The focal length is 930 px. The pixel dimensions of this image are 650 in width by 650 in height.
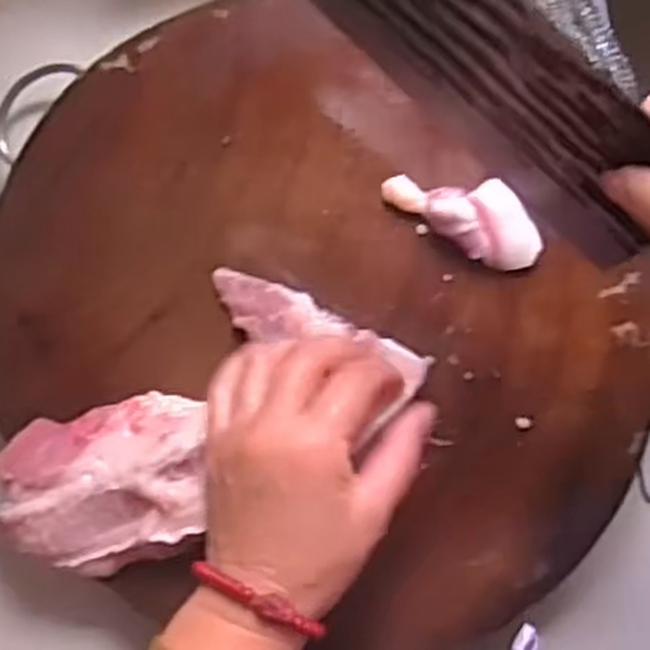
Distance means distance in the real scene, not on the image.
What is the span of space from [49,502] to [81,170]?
0.16 metres

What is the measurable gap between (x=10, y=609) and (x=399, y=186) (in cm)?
30.1

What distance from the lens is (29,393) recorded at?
1.580ft

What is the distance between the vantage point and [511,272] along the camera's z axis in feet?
1.50

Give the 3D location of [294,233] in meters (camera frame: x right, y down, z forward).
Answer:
(-0.014, -0.046, 0.472)

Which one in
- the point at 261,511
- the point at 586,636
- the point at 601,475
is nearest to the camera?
the point at 261,511

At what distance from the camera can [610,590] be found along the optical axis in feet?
1.95

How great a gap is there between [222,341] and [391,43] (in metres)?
0.18

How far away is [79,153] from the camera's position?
19.18 inches

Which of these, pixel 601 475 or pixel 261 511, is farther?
pixel 601 475

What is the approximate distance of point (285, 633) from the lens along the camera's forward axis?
0.37 metres

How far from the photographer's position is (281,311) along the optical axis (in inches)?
17.95

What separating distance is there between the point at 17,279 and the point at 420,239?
7.93 inches

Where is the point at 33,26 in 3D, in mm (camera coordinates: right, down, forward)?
(-176, -183, 593)

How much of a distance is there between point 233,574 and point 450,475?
0.13 metres

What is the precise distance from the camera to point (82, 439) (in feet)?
1.49

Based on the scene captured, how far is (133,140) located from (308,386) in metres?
0.18

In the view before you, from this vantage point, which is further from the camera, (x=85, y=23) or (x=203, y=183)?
(x=85, y=23)

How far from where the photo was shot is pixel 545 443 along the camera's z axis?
454 millimetres

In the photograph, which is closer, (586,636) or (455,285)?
(455,285)

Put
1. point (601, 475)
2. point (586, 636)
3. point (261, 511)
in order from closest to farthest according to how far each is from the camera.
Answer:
point (261, 511)
point (601, 475)
point (586, 636)

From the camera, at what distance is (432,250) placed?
46.6 cm

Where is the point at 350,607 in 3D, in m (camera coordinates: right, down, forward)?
(0.013, 0.137, 0.454)
